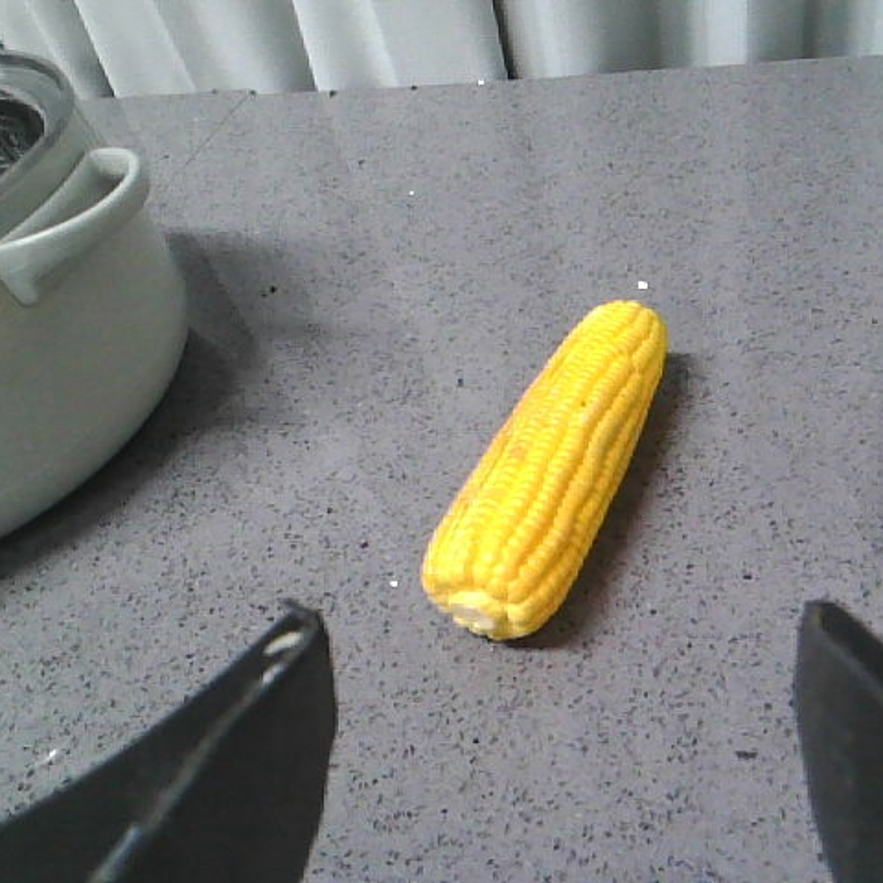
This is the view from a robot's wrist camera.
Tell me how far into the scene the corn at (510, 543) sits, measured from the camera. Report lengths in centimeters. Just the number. 29.1
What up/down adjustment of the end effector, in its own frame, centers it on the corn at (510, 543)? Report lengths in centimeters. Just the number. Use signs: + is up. -6.8
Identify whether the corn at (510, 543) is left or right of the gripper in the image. left
